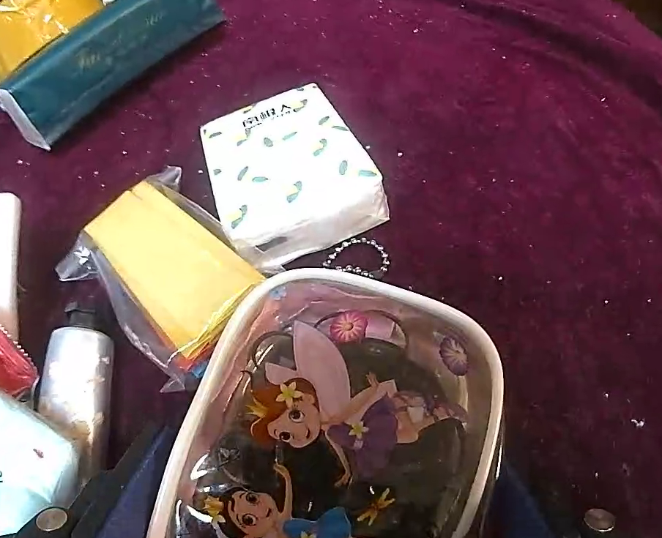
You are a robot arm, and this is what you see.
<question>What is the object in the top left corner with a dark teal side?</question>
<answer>It is a long, dark teal package with gold lettering on it.</answer>
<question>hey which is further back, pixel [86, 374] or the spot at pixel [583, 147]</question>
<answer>spot at pixel [583, 147]</answer>
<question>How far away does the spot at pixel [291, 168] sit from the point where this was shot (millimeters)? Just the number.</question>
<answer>153</answer>
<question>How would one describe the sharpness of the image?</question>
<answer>Somewhat soft and grainy.</answer>
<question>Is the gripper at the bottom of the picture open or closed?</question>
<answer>The gripper appears to be open, with its two sides spread apart at the bottom corners.</answer>
